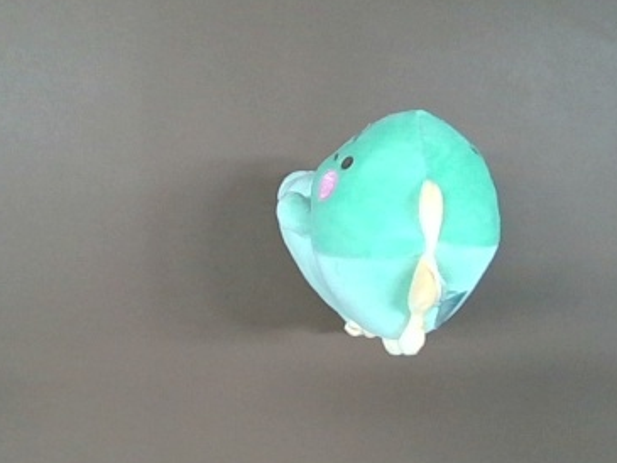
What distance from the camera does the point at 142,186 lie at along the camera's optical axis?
49.9 centimetres

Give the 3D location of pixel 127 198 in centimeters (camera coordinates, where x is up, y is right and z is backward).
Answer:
(2.6, -14.1, -49.9)

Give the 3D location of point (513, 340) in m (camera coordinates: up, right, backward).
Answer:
(-0.089, 0.163, -0.544)

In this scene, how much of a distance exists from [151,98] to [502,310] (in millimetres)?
322

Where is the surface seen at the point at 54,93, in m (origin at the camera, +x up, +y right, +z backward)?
(0.105, -0.193, -0.486)

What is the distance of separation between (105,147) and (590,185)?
0.376 metres

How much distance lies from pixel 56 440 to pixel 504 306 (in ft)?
1.250

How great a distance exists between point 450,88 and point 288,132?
4.98 inches

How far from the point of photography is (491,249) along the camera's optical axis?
0.361 metres

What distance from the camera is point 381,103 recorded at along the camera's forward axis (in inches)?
20.26

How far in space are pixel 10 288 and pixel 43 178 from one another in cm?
9.2

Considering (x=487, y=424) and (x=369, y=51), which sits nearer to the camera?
(x=369, y=51)

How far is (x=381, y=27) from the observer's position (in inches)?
20.06

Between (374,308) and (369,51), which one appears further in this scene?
(369,51)

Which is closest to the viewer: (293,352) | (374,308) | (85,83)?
(374,308)

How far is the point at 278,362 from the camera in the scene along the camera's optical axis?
52.5 centimetres

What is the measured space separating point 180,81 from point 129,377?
9.32 inches

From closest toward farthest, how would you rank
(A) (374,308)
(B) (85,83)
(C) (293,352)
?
(A) (374,308) < (B) (85,83) < (C) (293,352)

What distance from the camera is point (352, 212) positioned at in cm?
35.3

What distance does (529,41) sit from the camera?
52.3cm

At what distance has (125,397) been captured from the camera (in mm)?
513

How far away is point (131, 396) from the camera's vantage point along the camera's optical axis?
1.685 ft
